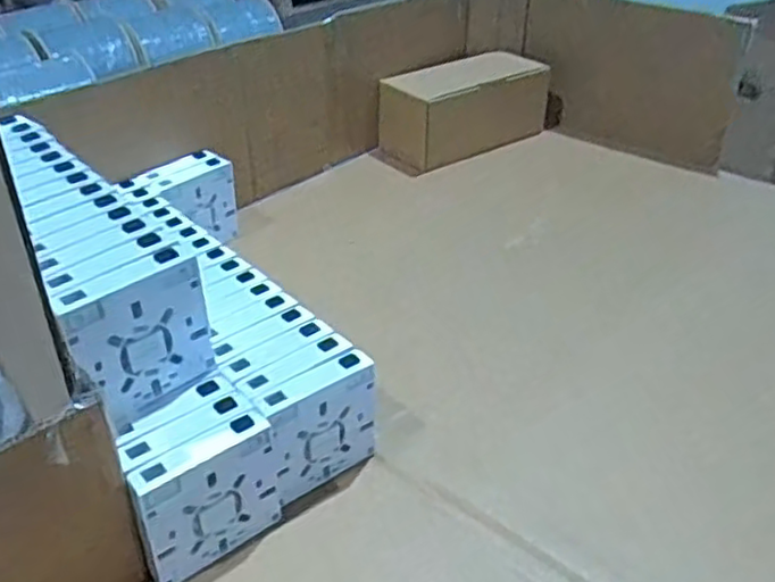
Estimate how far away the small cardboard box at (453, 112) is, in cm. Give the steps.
Edges: (378, 132), (548, 89)
Real span ≈ 22.6 cm
Apparent span = √((548 − 378)² + (132 − 89)²) = 175 px
Focal length ≈ 750 px
Depth = focal length × real span / apparent span = 750 × 22.6 / 175 = 96.9 cm
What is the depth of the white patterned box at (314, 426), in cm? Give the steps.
Edges: (359, 350), (283, 505)
Real span ≈ 11.7 cm
Apparent span = √((359 − 283)² + (505 − 350)²) = 173 px
Depth = focal length × real span / apparent span = 750 × 11.7 / 173 = 50.7 cm
